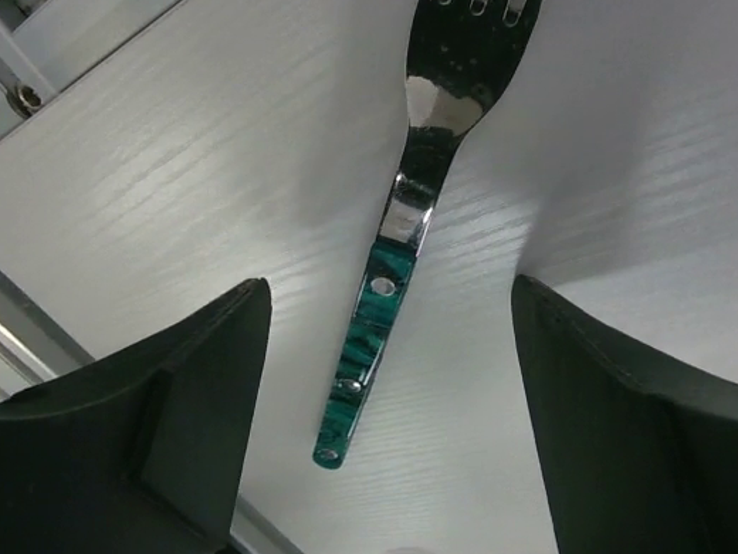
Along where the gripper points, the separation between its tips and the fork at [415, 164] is 0.011 m.
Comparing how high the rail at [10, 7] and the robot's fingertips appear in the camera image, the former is higher.
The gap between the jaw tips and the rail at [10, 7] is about 0.128 m.
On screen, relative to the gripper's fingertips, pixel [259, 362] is lower.
